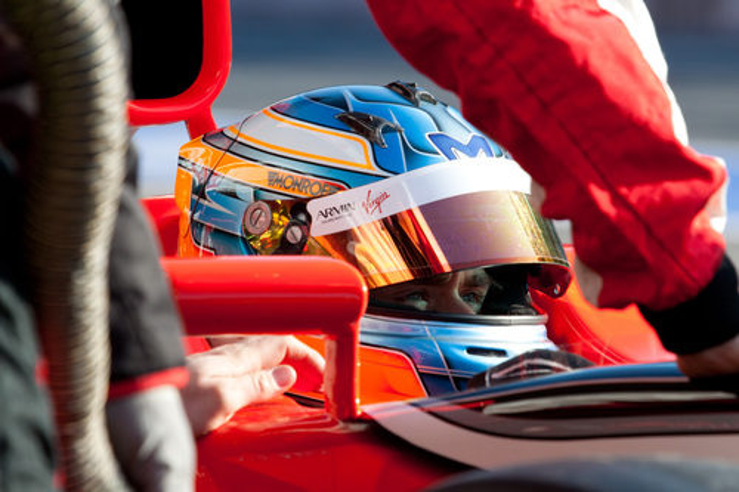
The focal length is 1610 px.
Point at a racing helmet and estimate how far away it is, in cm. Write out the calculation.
Location: (386, 217)
Endpoints: (203, 135), (560, 294)
Apparent size = sqrt((560 - 203)**2 + (294 - 135)**2) = 391 px
Physical size ~ 31.8 cm
Depth = focal length * physical size / apparent size = 1610 * 31.8 / 391 = 130.9 cm
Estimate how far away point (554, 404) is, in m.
0.884
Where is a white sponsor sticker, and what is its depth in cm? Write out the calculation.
Location: (414, 192)
Endpoints: (314, 216), (520, 169)
Apparent size = sqrt((520 - 314)**2 + (216 - 169)**2) = 211 px
Physical size ~ 16.9 cm
Depth = focal length * physical size / apparent size = 1610 * 16.9 / 211 = 129.0 cm
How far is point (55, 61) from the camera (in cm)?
64.1
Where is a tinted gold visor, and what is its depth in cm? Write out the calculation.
Location: (445, 237)
Endpoints: (312, 234), (560, 246)
Apparent size = sqrt((560 - 312)**2 + (246 - 234)**2) = 248 px
Physical size ~ 19.6 cm
Depth = focal length * physical size / apparent size = 1610 * 19.6 / 248 = 127.2 cm
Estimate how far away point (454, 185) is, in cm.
127.6
